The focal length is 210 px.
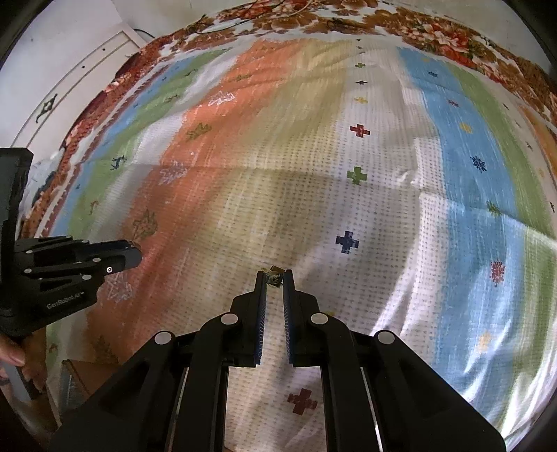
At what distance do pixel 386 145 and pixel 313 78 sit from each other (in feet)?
0.531

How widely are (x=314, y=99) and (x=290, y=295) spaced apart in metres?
0.227

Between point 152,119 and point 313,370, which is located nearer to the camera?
point 313,370

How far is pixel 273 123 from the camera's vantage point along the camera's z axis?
0.212m

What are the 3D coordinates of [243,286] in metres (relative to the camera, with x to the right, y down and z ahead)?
(-0.024, 0.042, 0.148)

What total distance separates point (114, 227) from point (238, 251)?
0.171 m

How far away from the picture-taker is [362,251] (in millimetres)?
139

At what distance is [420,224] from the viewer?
0.135 m

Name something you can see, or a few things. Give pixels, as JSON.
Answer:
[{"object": "white wall panel", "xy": [70, 87]}, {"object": "floral bedspread", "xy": [417, 31]}]

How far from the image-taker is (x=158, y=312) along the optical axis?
15.0 centimetres

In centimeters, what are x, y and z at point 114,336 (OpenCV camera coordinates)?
(-16.1, 10.7, 14.4)

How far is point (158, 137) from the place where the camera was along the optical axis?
255 mm

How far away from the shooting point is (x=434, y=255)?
12.5 cm

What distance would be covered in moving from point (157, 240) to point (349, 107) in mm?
243

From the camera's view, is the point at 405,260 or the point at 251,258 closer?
the point at 405,260

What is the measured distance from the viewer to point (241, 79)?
280mm

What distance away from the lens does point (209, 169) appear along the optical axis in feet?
0.671

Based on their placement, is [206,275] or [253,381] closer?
[253,381]
